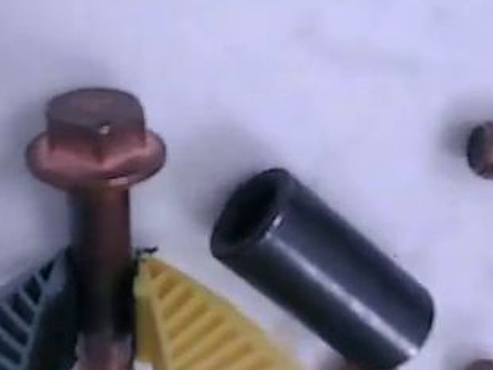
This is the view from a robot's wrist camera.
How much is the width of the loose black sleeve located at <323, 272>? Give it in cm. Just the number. 1.7
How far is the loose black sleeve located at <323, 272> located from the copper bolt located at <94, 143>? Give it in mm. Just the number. 42
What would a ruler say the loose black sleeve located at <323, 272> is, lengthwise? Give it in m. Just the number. 0.039
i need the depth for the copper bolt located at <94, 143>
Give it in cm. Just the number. 10.3
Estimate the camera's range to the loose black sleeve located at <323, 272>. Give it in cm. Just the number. 11.2
